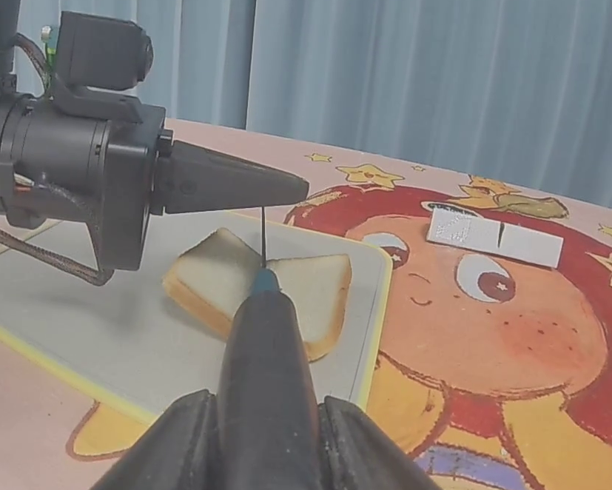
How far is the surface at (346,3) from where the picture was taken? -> 88.1 cm.
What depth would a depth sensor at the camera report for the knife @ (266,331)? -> 11.4 cm.
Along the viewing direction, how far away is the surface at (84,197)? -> 14.0 cm.
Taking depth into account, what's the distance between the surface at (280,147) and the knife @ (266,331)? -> 44.4 cm.
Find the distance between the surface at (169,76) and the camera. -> 112.0 cm.
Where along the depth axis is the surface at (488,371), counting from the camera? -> 19.7 cm.
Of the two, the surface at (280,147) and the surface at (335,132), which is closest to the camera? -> The surface at (280,147).
